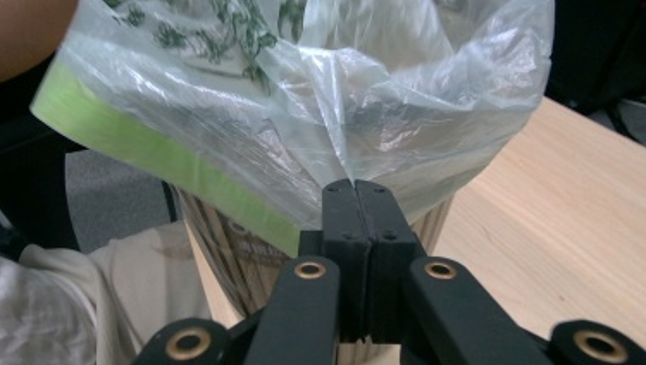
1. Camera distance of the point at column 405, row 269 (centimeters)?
Close to 8.2 centimeters.
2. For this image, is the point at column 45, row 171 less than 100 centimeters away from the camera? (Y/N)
Y
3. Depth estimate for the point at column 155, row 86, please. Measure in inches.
Maybe 4.8 inches.
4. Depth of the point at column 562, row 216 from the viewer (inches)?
Around 16.8 inches.
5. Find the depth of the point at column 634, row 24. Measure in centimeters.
The camera is 140.8 centimeters from the point at column 634, row 24.
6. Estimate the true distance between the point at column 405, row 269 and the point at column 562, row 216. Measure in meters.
Somewhere around 0.430 meters.
